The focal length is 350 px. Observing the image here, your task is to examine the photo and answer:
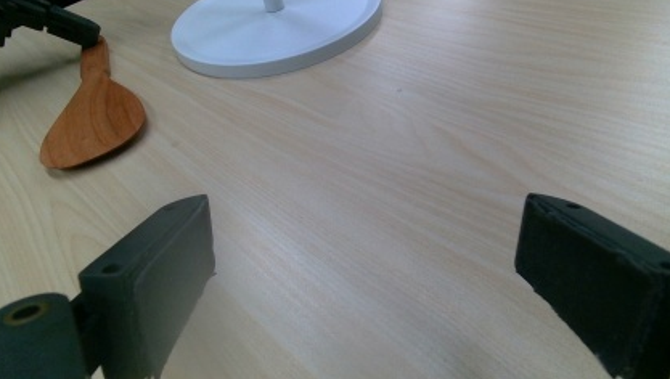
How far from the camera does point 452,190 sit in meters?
0.180

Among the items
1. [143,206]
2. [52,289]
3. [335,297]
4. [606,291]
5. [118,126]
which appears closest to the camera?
[606,291]

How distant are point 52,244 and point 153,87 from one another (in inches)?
6.02

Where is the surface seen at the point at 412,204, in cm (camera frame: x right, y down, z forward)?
(3.9, 0.8, 17.7)

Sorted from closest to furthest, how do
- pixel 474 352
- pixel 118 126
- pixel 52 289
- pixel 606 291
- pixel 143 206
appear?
pixel 606 291
pixel 474 352
pixel 52 289
pixel 143 206
pixel 118 126

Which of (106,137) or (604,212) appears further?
(106,137)

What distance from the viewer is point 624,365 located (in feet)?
0.219

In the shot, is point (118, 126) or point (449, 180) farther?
point (118, 126)

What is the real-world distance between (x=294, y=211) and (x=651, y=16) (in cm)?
29.4

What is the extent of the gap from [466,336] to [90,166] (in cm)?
24.9

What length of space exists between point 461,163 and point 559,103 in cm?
7.8

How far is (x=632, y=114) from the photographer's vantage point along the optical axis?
19.6 centimetres

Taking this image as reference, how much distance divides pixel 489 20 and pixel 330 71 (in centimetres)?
13.9

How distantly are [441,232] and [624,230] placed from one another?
0.307ft

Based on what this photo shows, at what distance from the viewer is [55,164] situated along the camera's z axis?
0.230 metres

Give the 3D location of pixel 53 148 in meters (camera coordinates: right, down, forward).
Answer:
(-0.199, -0.029, 0.243)

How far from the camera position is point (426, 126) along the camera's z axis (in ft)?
0.700

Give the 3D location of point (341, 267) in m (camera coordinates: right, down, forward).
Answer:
(0.003, 0.036, 0.160)

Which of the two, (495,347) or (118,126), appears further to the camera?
(118,126)

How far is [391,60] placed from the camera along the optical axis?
0.872ft

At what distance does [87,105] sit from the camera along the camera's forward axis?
27.3 cm

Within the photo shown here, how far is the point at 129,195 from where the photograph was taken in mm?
210

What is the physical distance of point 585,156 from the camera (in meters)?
0.182
